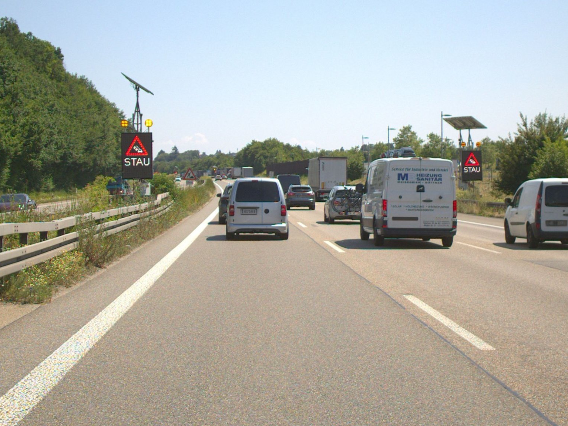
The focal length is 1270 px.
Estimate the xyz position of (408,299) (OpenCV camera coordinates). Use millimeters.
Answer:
(1674, 1160, 17085)

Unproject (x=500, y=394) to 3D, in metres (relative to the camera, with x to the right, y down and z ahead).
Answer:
(1.60, 1.33, 9.41)

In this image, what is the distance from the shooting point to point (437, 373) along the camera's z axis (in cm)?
1036

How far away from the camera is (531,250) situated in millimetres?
30091

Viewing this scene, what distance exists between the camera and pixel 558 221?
30.9 metres

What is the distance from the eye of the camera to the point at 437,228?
30932 mm

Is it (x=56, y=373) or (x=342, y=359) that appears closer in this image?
(x=56, y=373)

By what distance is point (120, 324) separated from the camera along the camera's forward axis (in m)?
14.0

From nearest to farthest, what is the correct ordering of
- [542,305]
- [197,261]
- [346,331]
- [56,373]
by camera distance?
[56,373], [346,331], [542,305], [197,261]

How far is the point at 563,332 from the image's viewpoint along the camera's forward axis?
13.4 metres

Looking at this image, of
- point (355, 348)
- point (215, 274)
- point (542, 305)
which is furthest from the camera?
point (215, 274)

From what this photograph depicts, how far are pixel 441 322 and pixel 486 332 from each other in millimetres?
914

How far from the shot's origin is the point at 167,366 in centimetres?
1094

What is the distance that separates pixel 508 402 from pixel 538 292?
9.57 meters

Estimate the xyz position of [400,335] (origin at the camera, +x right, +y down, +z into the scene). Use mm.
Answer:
(1191, 1241, 13006)

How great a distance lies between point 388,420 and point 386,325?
18.3 ft

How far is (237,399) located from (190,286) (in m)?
9.80

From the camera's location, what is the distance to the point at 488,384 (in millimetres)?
9854

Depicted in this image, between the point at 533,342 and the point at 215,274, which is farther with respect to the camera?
the point at 215,274

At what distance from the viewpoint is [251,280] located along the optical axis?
798 inches

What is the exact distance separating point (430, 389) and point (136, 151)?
47.3 meters

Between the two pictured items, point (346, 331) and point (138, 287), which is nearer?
point (346, 331)

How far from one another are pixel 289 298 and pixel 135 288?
2.66 m
